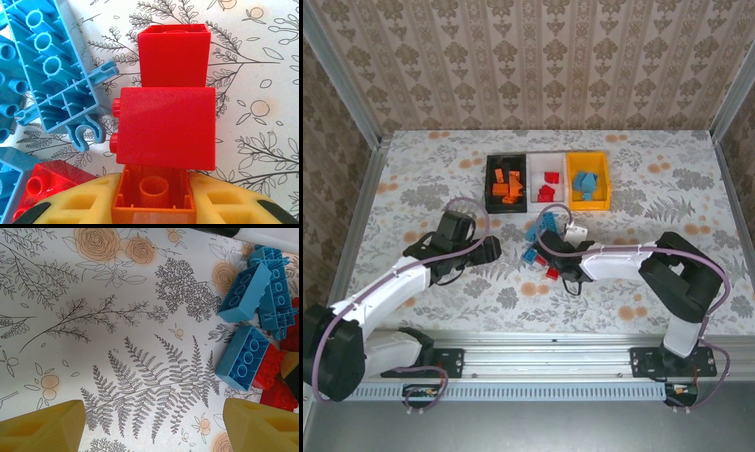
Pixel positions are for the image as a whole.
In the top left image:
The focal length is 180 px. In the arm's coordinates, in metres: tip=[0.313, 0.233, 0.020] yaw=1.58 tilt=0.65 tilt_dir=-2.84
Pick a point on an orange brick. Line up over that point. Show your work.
Orange brick: at (153, 198)
Where the gripper would land: (153, 181)
Gap right in the image ≈ 0.003 m
Gap up in the image ≈ -0.005 m
Image right, in the arm's axes = (cos(yaw), sin(yaw)) = (cos(1.58), sin(1.58)) = (-0.009, 1.000)
Image up, in the arm's axes = (-sin(yaw), cos(yaw)) = (-1.000, -0.009)
Move = gap right × image right + gap up × image up = 0.003 × (-0.009, 1.000) + (-0.005) × (-1.000, -0.009) = (0.005, 0.003) m
Target = tip + move = (0.313, 0.233) + (0.005, 0.003) = (0.318, 0.236) m
Distance to move = √(0.005² + 0.003²) = 0.006 m
Lined up already (within 0.02 m)? 0.006 < 0.02, so yes
